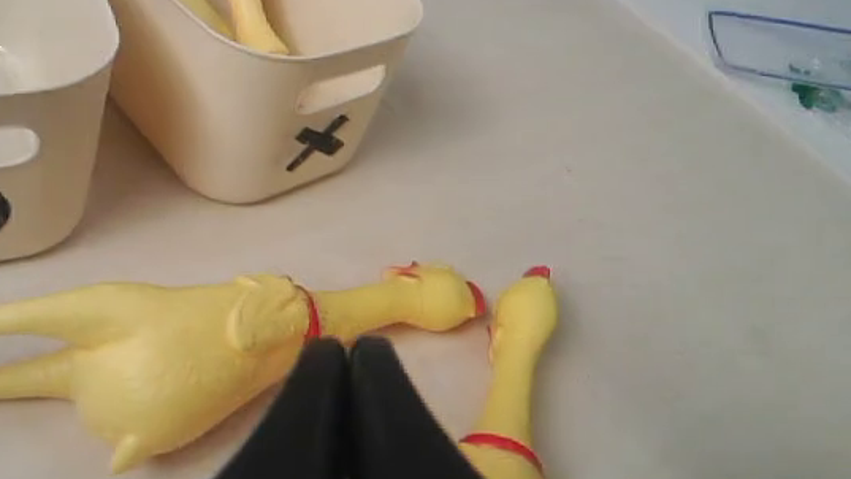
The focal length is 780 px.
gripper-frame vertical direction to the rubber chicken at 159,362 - down
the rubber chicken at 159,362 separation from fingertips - 26.7cm
